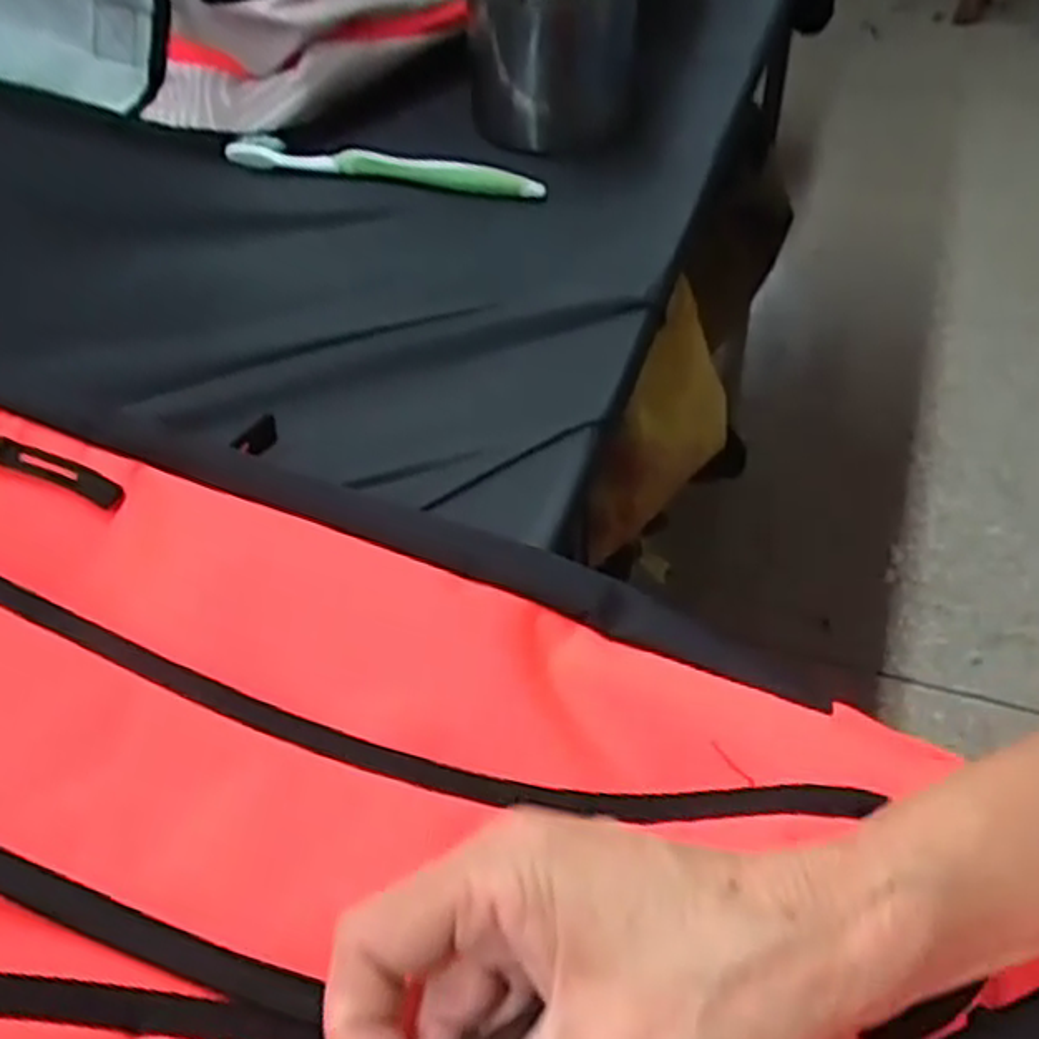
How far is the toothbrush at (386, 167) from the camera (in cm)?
60.2
